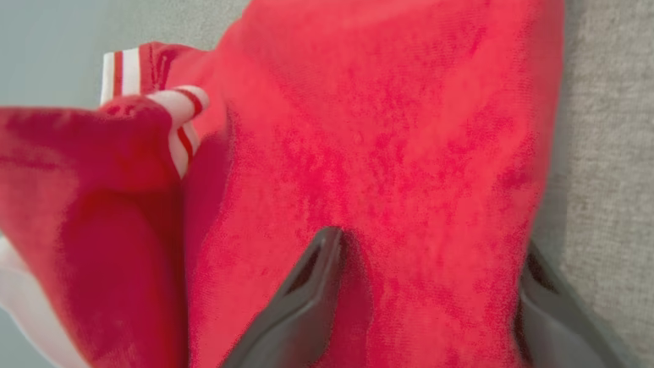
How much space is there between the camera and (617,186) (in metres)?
0.071

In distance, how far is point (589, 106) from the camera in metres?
0.078

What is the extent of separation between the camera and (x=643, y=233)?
0.066 m

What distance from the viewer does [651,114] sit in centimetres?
6.9

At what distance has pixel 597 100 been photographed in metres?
0.077

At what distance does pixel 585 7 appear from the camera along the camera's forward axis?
83mm

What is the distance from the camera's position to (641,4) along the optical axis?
0.242ft

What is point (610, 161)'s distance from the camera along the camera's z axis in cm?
7.3
